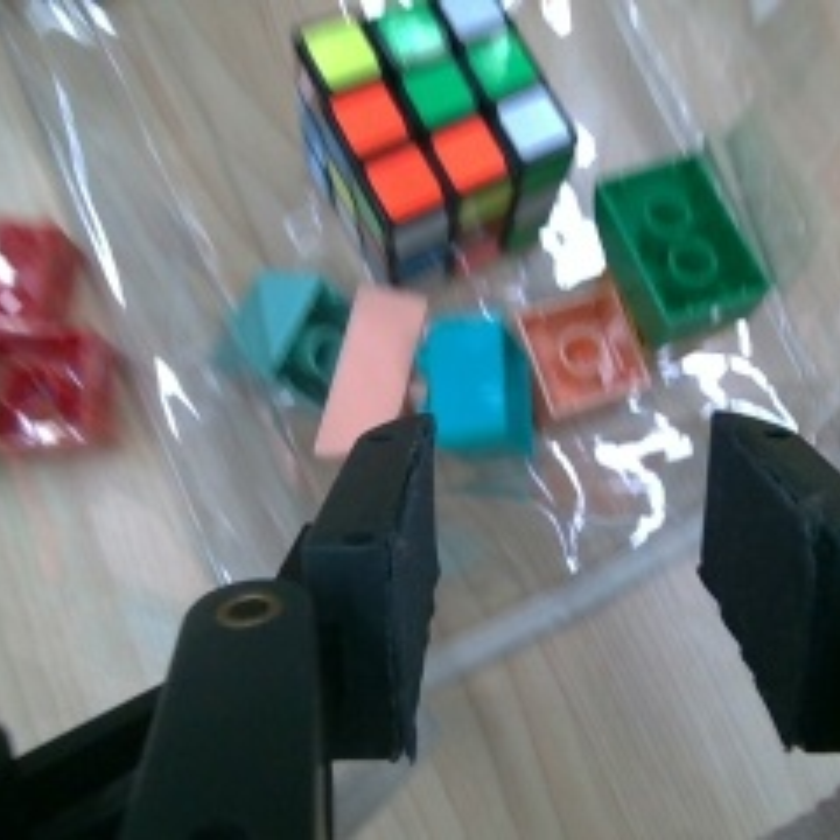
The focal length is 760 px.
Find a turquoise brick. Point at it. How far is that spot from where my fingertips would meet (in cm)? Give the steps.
Where the fingertips would meet: at (570, 478), depth ≈ 11.2 cm
Turquoise brick: at (470, 358), depth ≈ 20.3 cm
Ahead = object depth - fingertip depth = 20.3 - 11.2 = 9.1 cm
Right of the fingertips ≈ -1.9 cm
Down from the fingertips ≈ -2.5 cm
Distance = √(ahead² + right² + down²) = √(9.1² + (-1.9)² + (-2.5)²) = 9.6 cm
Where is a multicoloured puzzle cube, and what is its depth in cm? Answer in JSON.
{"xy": [435, 124], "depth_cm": 18.6}
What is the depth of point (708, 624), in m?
0.23
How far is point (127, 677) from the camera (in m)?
0.20
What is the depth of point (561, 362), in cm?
21.5
